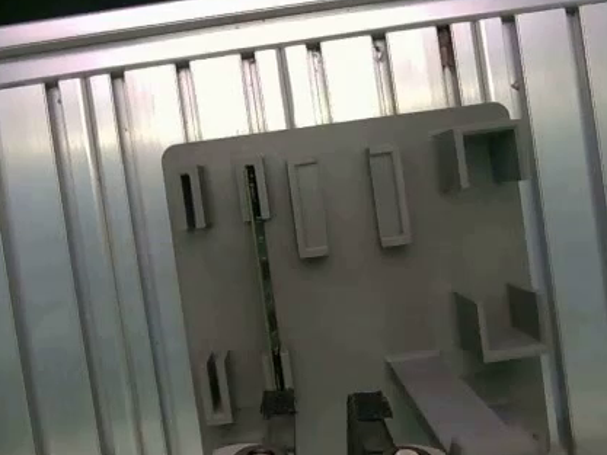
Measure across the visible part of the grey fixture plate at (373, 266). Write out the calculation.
True span ≈ 20.5 cm
Opposite edges: (187, 325), (529, 280)
Span in the image = √((529 − 187)² + (325 − 280)²) = 345 px
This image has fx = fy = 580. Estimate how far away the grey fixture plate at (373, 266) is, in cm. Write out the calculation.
Depth = focal length × true span / span in the image = 580 × 20.5 / 345 = 34.5 cm
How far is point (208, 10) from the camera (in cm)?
34.6
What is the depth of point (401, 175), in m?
0.329
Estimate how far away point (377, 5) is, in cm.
35.3
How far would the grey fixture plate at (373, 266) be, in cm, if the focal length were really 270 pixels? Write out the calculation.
Depth = focal length × true span / span in the image = 270 × 20.5 / 345 = 16.0 cm
